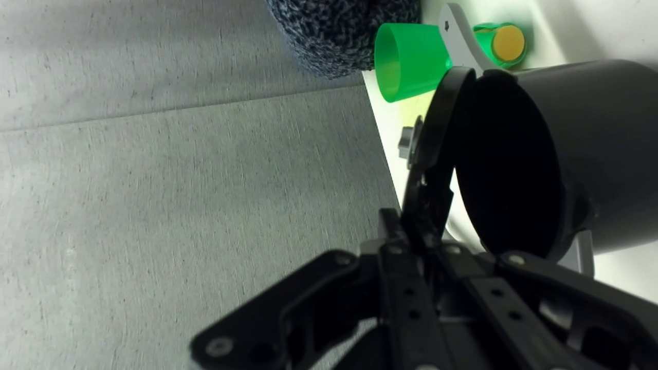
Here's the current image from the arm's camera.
- Tell me the distance from the camera to the small black cylindrical pot at <616, 149>.
- 17.5 cm
- How do point <461, 351> and the dark round lid at <439, 130> compare, which is closer to the camera?
- point <461, 351>
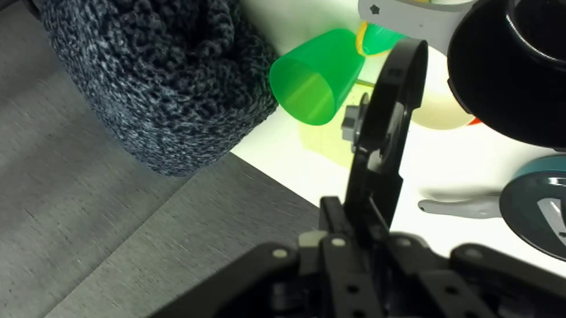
- Tell me the distance from the camera to point <309, 114>.
- 44.3 cm
- How do point <77, 255> and point <447, 284> compare, which is closer to the camera?
- point <447, 284>
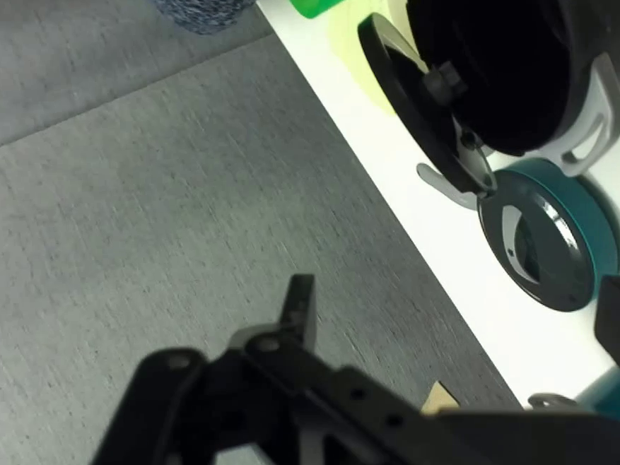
- Tell me the distance from the camera to the teal pan at <541, 239>.
- 34.0 cm
- How do point <420, 328> and the lid at <408, 114> compare, which is closer to the camera?
- the lid at <408, 114>
